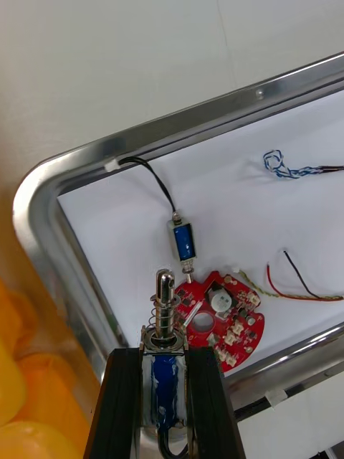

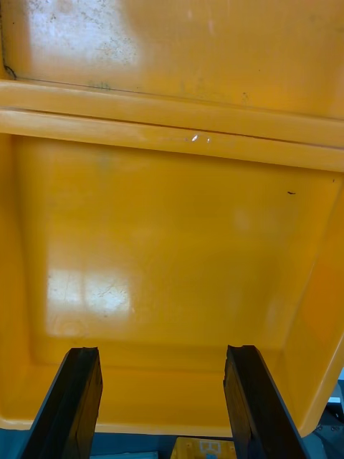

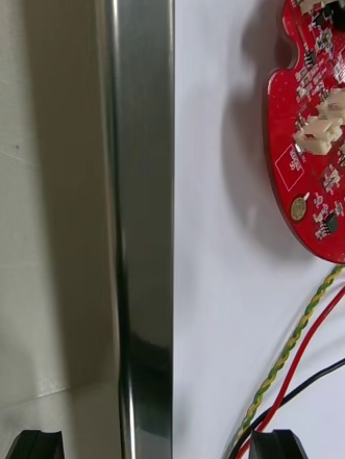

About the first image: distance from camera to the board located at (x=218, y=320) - 24 centimetres.
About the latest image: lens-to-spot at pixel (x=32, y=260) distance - 10 centimetres.
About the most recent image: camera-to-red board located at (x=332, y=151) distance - 11 centimetres.
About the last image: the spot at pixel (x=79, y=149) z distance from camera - 9 centimetres.
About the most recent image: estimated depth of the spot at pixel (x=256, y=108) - 12 centimetres.
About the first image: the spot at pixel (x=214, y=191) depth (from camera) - 21 centimetres.
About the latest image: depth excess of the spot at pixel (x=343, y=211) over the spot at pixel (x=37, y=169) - 3 centimetres.
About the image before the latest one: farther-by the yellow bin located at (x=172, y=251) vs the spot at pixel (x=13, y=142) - 4 centimetres.
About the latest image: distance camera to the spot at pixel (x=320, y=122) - 10 centimetres.
